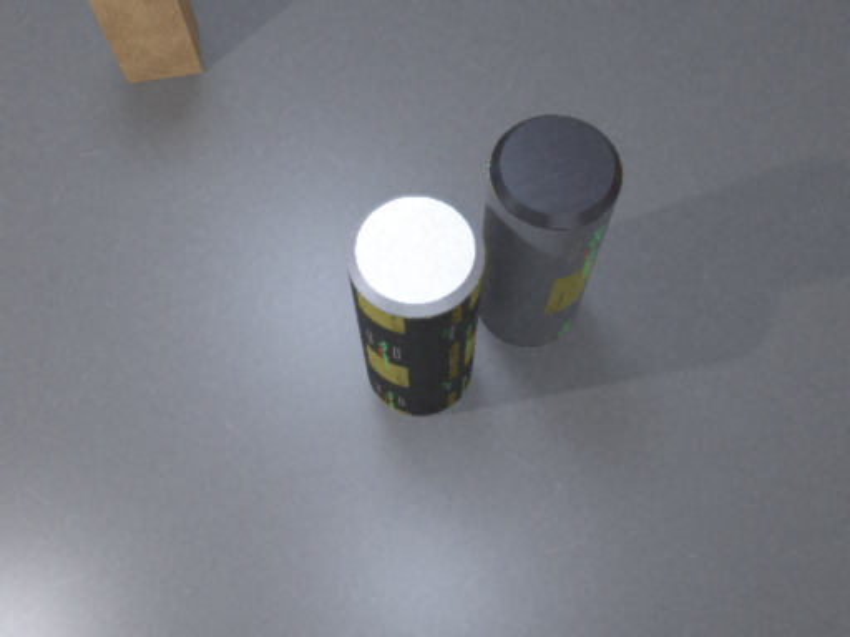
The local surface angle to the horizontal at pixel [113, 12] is 90 deg.
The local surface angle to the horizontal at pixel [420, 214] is 0 deg.
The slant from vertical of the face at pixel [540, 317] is 0 deg.
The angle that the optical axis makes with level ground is 67 deg.
